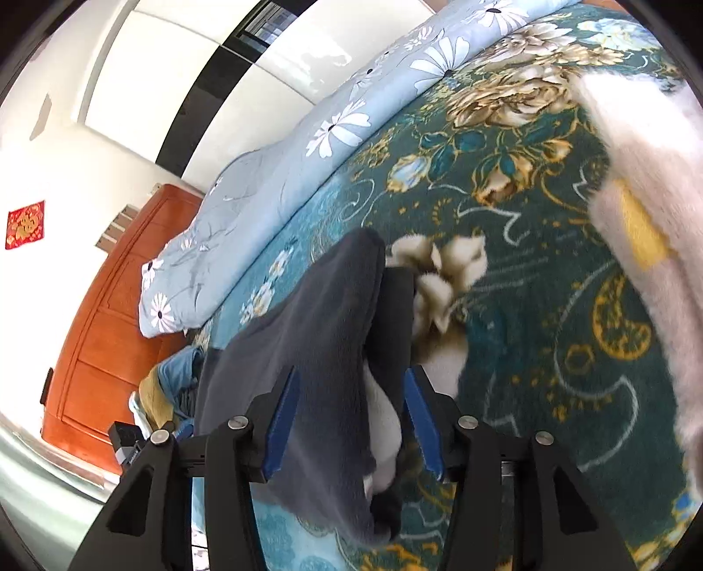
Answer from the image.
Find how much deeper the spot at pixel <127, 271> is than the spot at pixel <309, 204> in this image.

48.6 cm.

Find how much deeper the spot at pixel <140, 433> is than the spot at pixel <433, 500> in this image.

22.1 cm.

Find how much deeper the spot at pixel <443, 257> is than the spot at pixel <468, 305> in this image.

3.5 cm.

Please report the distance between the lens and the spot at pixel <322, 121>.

62.9 cm.

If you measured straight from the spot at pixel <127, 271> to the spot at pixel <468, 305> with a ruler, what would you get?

150.8 cm.

